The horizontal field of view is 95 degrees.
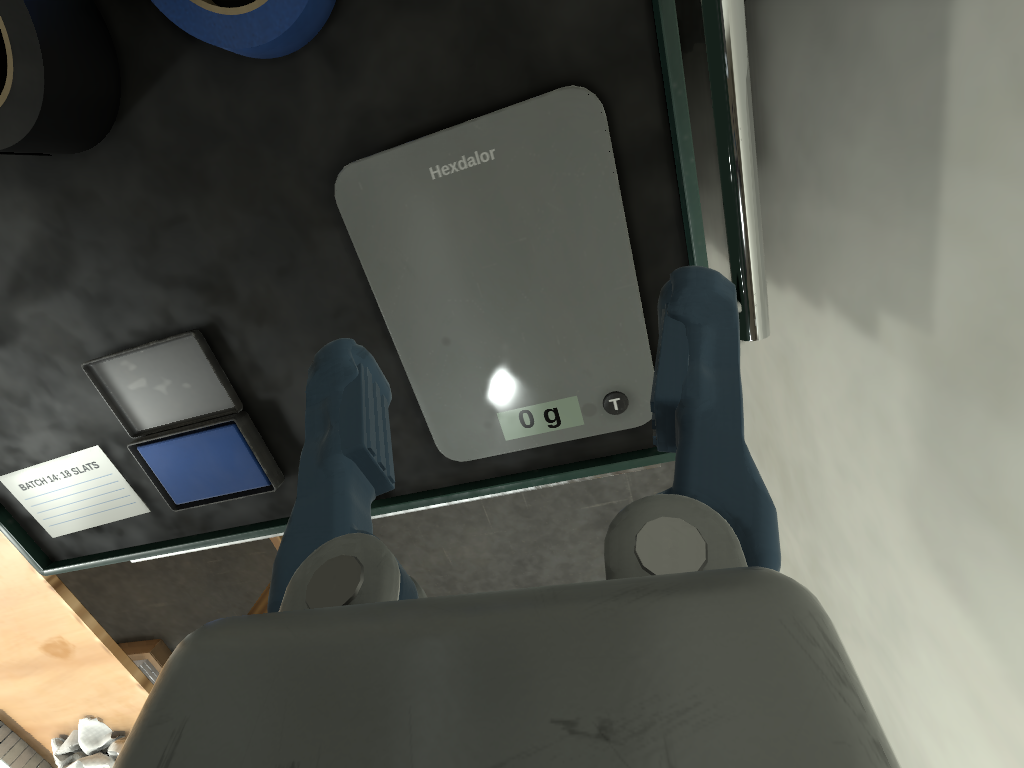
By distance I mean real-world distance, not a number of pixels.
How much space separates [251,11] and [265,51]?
0.062ft

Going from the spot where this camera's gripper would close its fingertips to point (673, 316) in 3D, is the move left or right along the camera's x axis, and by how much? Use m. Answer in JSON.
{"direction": "right", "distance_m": 0.034}

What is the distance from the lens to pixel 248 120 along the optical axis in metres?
0.29

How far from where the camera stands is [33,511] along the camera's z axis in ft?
1.49

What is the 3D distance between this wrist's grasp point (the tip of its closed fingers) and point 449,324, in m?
0.20

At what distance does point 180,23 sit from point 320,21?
0.239ft

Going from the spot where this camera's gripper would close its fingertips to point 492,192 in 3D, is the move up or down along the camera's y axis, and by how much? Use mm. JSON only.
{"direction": "up", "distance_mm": 103}

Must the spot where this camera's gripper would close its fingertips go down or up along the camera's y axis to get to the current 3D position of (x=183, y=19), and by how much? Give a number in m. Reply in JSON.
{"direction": "up", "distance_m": 0.185}

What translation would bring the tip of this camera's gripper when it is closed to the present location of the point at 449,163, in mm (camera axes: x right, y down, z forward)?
(-37, -118, 153)

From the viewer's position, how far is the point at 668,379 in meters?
0.09

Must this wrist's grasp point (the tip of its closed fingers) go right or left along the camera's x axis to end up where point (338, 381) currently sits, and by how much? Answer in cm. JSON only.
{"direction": "left", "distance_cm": 4.2}

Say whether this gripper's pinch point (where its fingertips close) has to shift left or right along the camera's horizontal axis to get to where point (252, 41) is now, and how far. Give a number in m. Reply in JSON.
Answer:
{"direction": "left", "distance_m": 0.141}

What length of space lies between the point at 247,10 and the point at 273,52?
0.02 metres

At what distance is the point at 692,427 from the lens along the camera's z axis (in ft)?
0.26

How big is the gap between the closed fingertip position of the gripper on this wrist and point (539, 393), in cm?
21.1

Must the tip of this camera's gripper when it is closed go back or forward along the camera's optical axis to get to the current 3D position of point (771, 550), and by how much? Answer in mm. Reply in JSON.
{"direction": "back", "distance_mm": 61}

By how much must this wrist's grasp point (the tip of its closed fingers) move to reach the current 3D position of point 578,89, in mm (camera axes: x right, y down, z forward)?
(36, -148, 132)

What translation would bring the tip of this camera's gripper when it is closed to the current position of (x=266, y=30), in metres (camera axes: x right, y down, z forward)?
(-0.132, -0.178, 0.128)

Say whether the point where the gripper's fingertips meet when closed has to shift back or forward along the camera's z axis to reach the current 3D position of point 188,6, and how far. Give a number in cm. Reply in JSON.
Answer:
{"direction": "forward", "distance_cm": 12.7}

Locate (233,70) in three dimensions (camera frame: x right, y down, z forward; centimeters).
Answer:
(-16.8, -19.0, 28.2)
